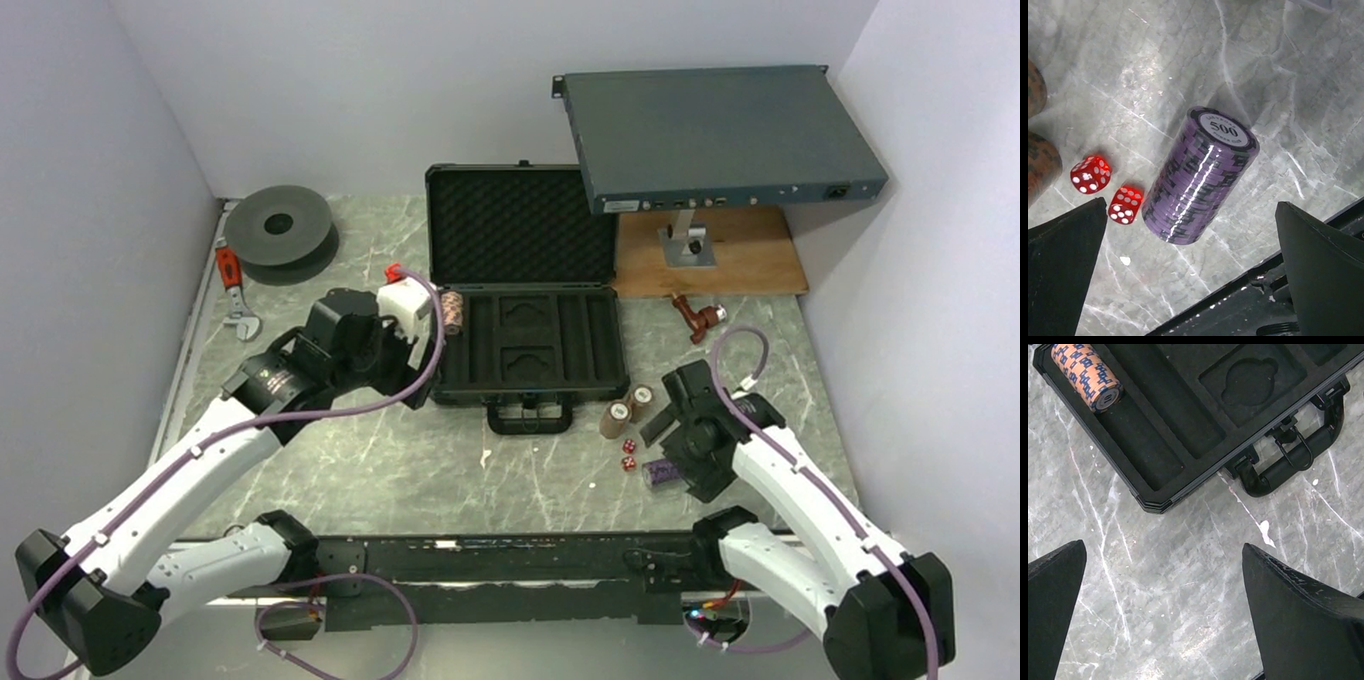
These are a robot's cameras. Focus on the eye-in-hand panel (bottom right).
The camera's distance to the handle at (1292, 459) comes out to 0.329m.
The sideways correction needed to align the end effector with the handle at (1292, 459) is 0.132m right.
